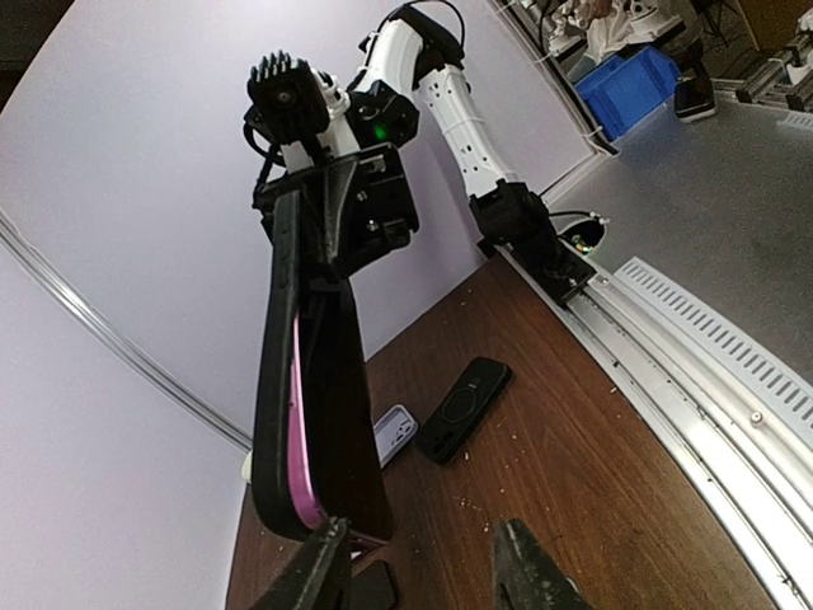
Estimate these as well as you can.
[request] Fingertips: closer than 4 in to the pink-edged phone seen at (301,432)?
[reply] yes
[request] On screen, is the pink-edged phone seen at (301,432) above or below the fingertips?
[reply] above
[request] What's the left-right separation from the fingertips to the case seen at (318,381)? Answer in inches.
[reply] left: 1.5 in
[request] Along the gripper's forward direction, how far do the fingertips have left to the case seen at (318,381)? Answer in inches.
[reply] about 2.4 in
